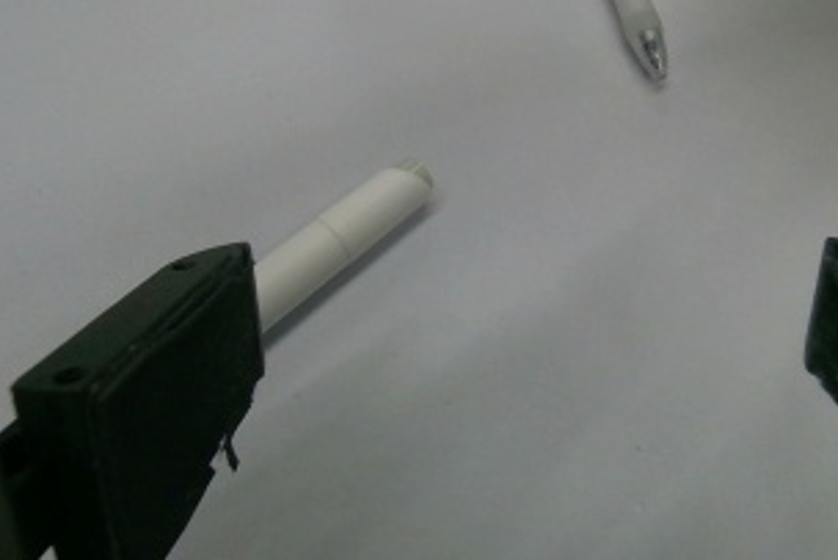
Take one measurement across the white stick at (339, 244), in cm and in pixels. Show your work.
Physical span ≈ 1.3 cm
Opposite edges: (317, 216), (354, 263)
Apparent span = sqrt((354 - 317)^2 + (263 - 216)^2) = 60 px
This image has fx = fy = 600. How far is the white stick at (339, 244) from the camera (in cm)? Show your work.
Distance from the camera = focal length * physical span / apparent span = 600 * 1.3 / 60 = 13.0 cm
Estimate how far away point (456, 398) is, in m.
0.12
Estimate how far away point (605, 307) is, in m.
0.14
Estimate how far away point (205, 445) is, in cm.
7.2
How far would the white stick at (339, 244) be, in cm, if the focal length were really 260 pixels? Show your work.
Distance from the camera = focal length * physical span / apparent span = 260 * 1.3 / 60 = 5.6 cm
